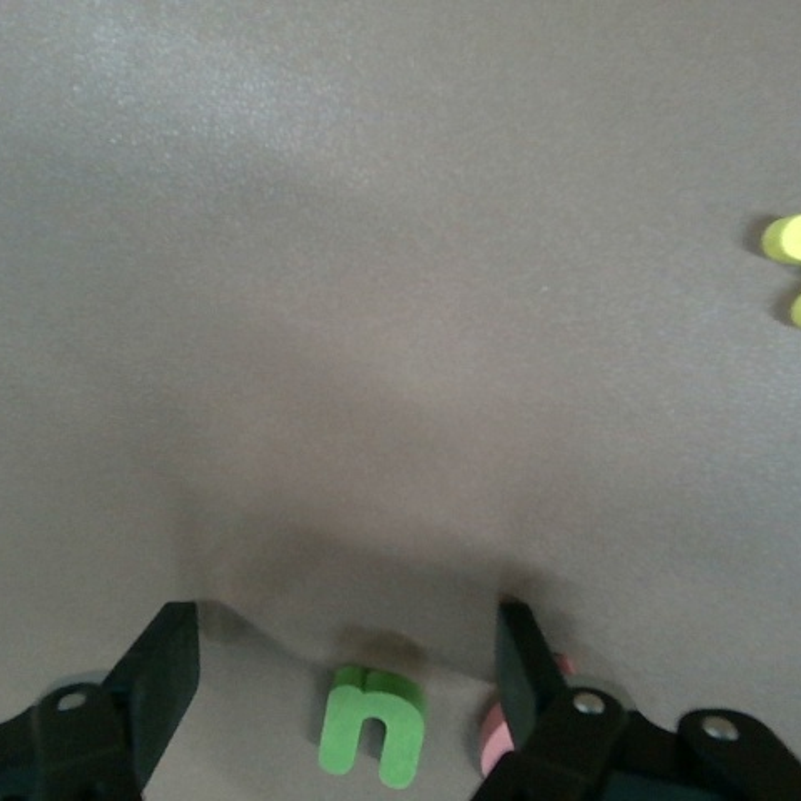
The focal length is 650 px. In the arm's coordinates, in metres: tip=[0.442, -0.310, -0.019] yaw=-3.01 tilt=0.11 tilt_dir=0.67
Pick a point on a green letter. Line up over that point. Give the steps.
Green letter: at (401, 756)
Where the gripper would land: (345, 652)
Gap right in the picture: about 0.015 m
Gap up in the picture: about -0.016 m
Picture right, in the arm's axes = (cos(yaw), sin(yaw)) = (cos(-3.01), sin(-3.01)) = (-0.991, -0.131)
Picture up, in the arm's axes = (-sin(yaw), cos(yaw)) = (0.131, -0.991)
Move = gap right * picture right + gap up * picture up = 0.015 * (-0.991, -0.131) + (-0.016) * (0.131, -0.991) = (-0.017, 0.014) m
New position = tip + move = (0.442, -0.310) + (-0.017, 0.014) = (0.425, -0.296) m
Distance to move = sqrt((-0.017)^2 + 0.014^2) = 0.022 m
Lined up already (within 0.02 m)? 0.022 >= 0.02, so no
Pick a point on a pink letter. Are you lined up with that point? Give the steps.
Pink letter: at (501, 728)
Where the gripper would land: (345, 652)
Gap right in the picture: about 0.037 m
Gap up in the picture: about -0.008 m
Picture right, in the arm's axes = (cos(yaw), sin(yaw)) = (cos(-3.01), sin(-3.01)) = (-0.991, -0.131)
Picture up, in the arm's axes = (-sin(yaw), cos(yaw)) = (0.131, -0.991)
Move = gap right * picture right + gap up * picture up = 0.037 * (-0.991, -0.131) + (-0.008) * (0.131, -0.991) = (-0.038, 0.003) m
New position = tip + move = (0.442, -0.310) + (-0.038, 0.003) = (0.404, -0.307) m
Distance to move = sqrt((-0.038)^2 + 0.003^2) = 0.038 m
Lined up (within 0.02 m)? 0.038 >= 0.02, so no
